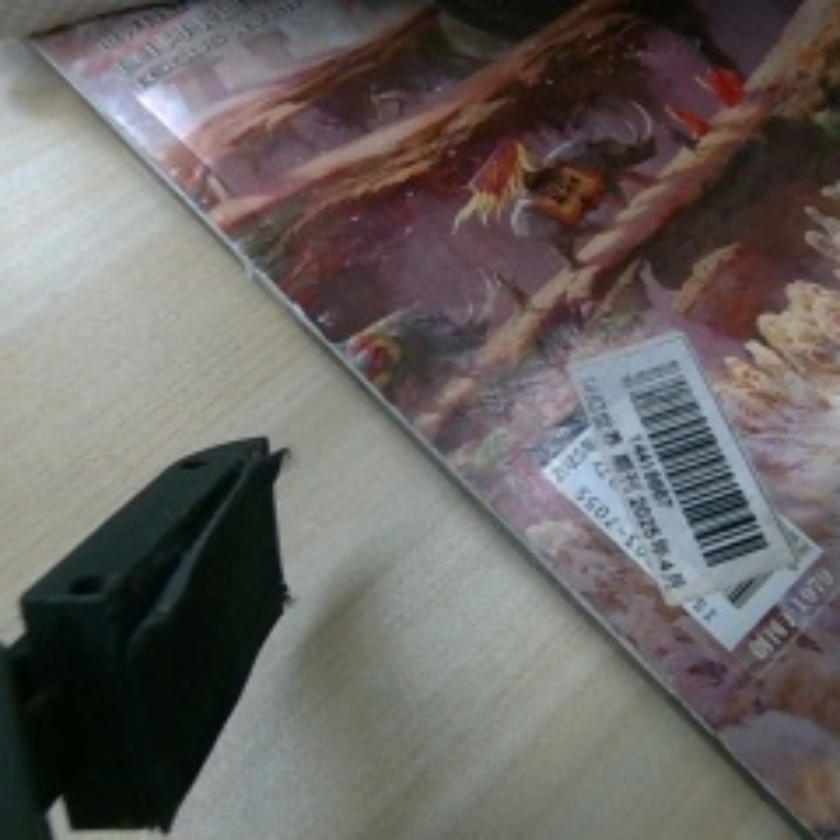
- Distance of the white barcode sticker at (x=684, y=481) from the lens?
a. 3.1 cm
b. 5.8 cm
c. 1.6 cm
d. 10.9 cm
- d
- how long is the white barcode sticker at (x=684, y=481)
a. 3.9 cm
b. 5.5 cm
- a
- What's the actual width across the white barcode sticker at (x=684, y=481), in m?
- 0.019 m
